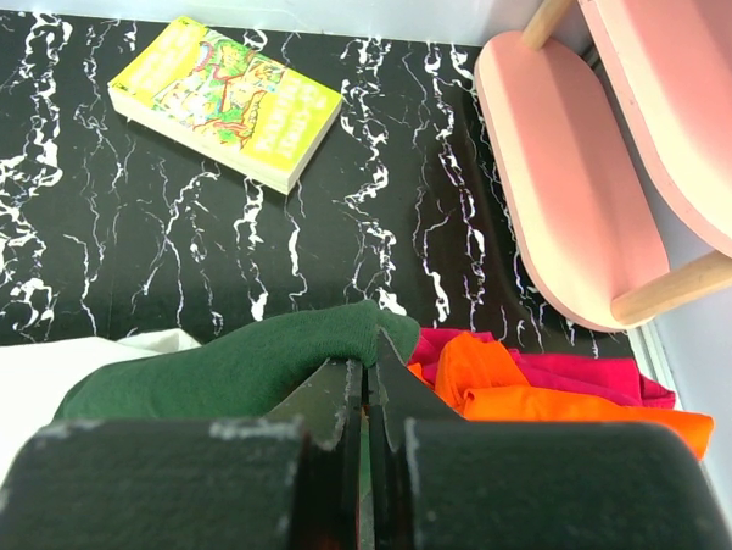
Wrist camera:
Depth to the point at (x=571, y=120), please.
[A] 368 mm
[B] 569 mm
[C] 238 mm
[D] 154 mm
B

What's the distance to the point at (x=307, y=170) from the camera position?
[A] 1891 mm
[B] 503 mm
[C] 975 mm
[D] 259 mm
B

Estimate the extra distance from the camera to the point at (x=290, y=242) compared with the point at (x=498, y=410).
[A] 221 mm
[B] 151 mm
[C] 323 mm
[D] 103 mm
B

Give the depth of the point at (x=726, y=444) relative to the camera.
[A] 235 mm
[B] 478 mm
B

